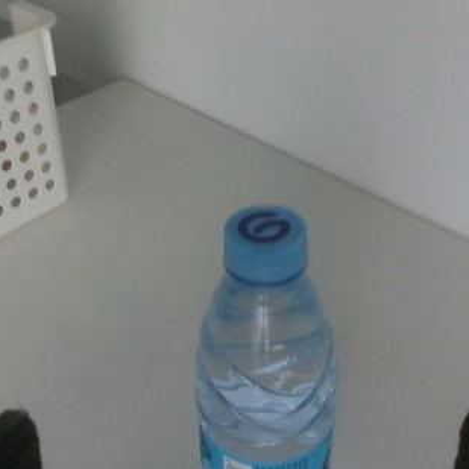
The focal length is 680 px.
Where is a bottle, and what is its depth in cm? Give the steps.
Position in the image: (266, 351)
Edge pixels: (196, 365), (336, 365)
Apparent size = 336 − 196 = 140 px
Physical size ≈ 5.9 cm
Depth = focal length × physical size / apparent size = 680 × 5.9 / 140 = 28.7 cm
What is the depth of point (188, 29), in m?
0.602
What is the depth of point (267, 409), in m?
0.278
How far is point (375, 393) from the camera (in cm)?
39.8
